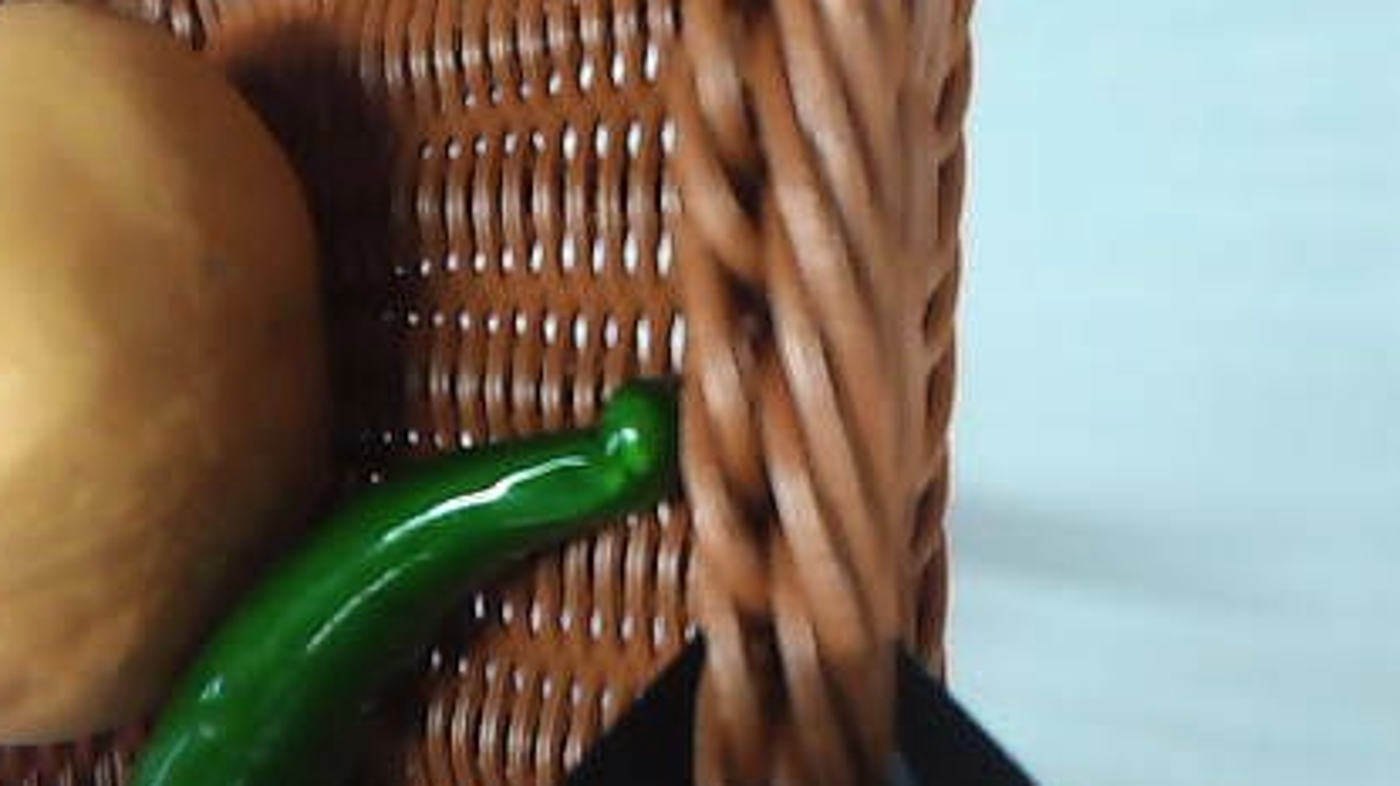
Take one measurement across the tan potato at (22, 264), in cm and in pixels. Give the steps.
Real size ≈ 8.3 cm
Endpoints: (2, 8), (61, 741)
Size in pixels = sqrt((61 - 2)^2 + (741 - 8)^2) = 735 px
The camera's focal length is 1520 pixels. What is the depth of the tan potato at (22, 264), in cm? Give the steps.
Distance = focal length * real size / size in pixels = 1520 * 8.3 / 735 = 17.2 cm
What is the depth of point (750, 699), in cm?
10.2
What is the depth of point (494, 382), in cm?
18.8
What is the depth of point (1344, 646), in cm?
25.7
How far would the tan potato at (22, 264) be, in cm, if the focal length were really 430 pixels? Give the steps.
Distance = focal length * real size / size in pixels = 430 * 8.3 / 735 = 4.9 cm
